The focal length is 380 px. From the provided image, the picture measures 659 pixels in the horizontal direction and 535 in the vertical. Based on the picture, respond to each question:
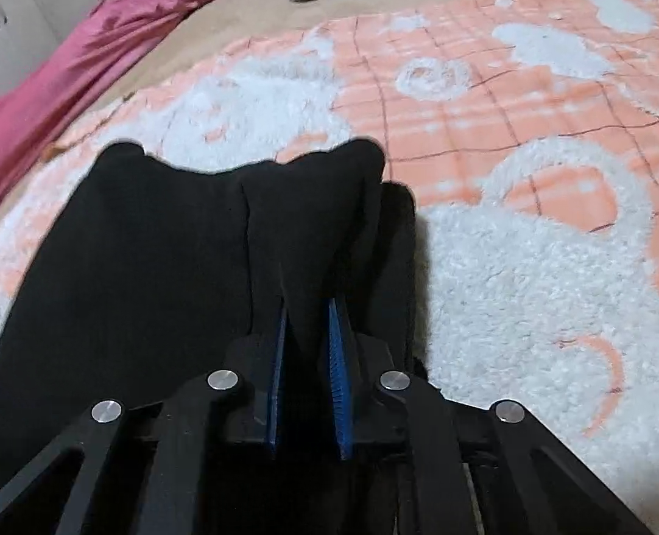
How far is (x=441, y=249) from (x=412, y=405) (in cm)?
11.2

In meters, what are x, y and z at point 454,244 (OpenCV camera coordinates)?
(0.059, -0.010, 0.171)

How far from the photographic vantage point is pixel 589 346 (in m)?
0.119

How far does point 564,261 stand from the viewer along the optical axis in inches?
5.67

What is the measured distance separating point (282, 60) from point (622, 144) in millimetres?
344

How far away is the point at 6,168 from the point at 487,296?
2.604ft

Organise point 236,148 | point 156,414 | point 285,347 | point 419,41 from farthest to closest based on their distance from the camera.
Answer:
1. point 419,41
2. point 236,148
3. point 285,347
4. point 156,414

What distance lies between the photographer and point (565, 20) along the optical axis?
27.7 centimetres

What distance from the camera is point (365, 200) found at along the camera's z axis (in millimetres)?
138

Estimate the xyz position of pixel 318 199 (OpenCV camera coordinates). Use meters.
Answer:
(-0.004, -0.024, 0.131)

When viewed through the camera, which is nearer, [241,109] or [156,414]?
[156,414]

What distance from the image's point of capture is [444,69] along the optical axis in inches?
10.55

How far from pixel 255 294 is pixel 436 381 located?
7.6cm

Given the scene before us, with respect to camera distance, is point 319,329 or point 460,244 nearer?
point 319,329

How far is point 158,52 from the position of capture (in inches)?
28.37

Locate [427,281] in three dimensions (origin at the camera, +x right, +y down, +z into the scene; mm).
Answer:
(44, 7, 164)

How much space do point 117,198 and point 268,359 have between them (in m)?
0.145

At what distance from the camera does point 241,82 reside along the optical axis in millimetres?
363

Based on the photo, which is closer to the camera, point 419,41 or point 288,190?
point 288,190

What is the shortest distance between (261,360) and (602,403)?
12.1 centimetres

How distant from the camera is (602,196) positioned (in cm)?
15.2

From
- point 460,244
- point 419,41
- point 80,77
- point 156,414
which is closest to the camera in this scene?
point 156,414

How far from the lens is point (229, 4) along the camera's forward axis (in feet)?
2.737
